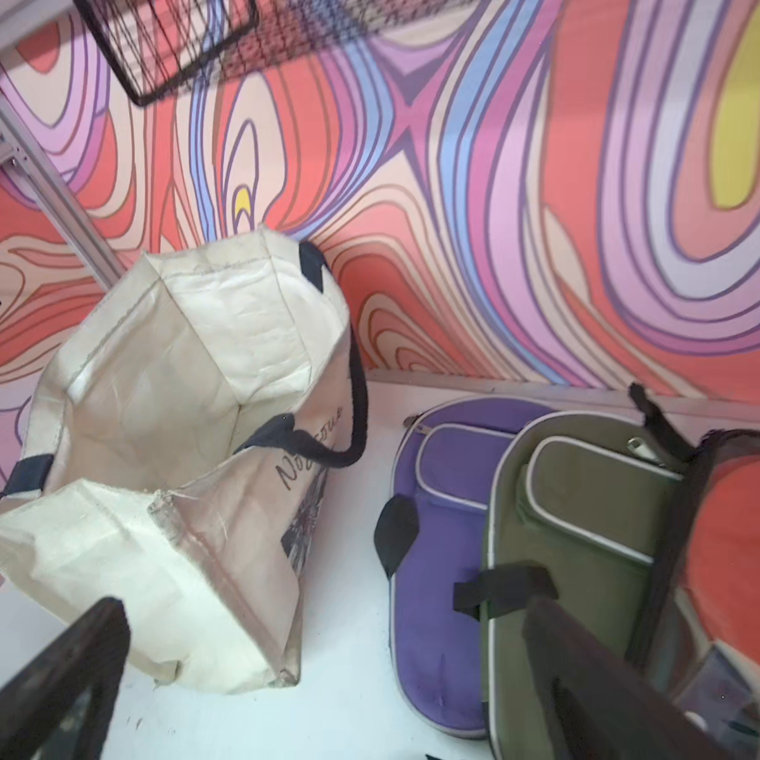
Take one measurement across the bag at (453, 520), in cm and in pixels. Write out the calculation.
Real size ≈ 27.9 cm
Opposite edges: (414, 710), (479, 396)
Size in the image = √((479 - 414)² + (710 - 396)²) = 321 px
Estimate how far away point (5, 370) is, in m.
0.600
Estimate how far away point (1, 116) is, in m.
0.544
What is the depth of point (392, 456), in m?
0.488
